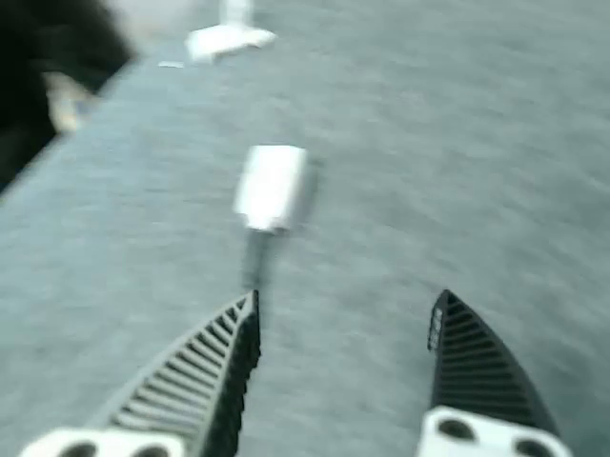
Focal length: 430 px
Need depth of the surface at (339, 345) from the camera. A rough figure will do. Its depth is about 201 millimeters.
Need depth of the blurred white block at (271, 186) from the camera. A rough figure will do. Its depth is about 245 millimeters.
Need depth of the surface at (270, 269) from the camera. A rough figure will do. Its depth is about 234 millimeters.
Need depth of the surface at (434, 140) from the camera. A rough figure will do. Its depth is about 237 millimeters.
